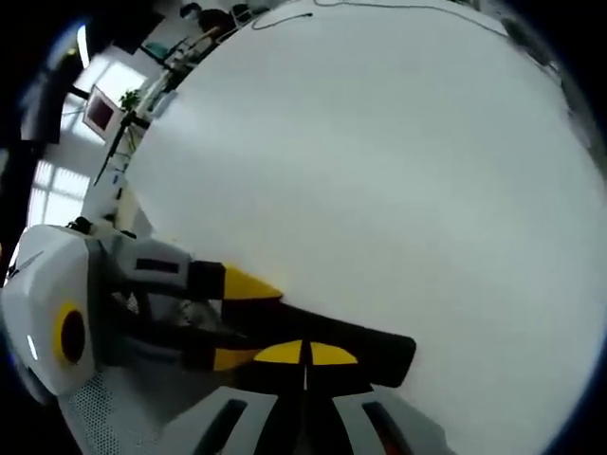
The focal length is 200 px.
Find a black remote control. Give the pixel, then the depth in mm. column 365, row 346, 114 millimetres
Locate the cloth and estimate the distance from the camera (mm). cloth not found
What is the distance between the camera and the white table at column 379, row 180 in mm? A rough figure will do. Just the number. 138
